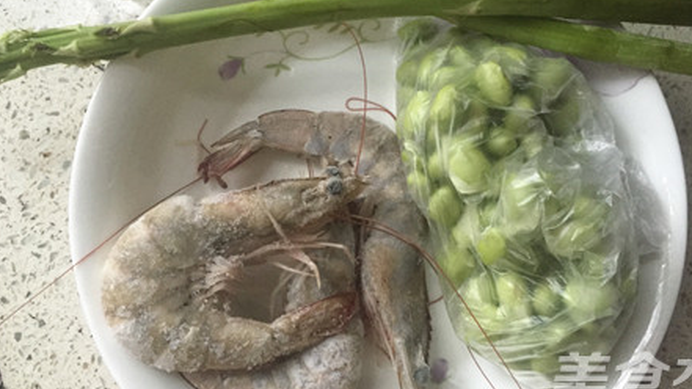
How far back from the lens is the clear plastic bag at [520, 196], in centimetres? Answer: 38.4
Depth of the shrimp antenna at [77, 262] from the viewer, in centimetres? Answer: 40.1
